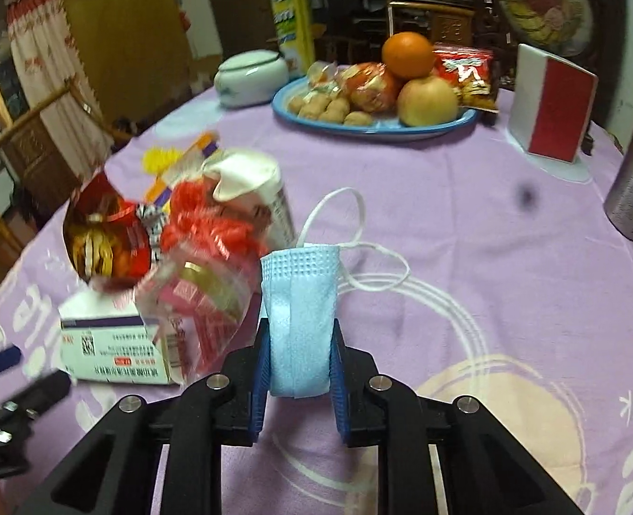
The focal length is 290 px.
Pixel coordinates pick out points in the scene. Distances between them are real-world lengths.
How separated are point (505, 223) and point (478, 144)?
0.152 metres

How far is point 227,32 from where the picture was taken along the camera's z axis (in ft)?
5.550

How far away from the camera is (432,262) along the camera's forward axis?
0.202 metres

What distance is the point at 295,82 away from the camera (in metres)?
0.458

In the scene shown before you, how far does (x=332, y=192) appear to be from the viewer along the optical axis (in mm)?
261

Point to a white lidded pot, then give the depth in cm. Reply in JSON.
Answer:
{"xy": [252, 75], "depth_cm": 41.0}

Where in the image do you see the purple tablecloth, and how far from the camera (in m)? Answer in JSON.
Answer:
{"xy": [488, 226], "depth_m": 0.219}

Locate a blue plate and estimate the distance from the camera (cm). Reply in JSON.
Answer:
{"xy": [440, 127], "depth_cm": 29.3}

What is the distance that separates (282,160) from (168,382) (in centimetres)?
25.4

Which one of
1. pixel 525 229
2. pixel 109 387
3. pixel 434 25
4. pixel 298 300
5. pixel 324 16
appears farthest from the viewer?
pixel 324 16

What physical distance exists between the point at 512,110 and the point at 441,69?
0.401 ft

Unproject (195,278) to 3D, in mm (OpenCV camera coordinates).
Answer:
(-57, 10, 130)

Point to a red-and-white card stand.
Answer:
(554, 108)

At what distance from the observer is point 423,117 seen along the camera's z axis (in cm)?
30.5

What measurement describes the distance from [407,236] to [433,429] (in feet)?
0.569

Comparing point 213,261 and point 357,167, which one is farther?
point 357,167

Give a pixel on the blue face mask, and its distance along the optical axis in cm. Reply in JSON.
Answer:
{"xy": [299, 311], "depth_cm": 10.9}

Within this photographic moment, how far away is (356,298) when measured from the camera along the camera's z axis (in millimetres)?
190

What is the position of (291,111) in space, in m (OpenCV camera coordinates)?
(-0.033, -0.205, 0.369)

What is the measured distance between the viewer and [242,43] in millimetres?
1749

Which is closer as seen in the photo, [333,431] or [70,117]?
[333,431]

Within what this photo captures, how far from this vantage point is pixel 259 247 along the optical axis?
0.159 metres
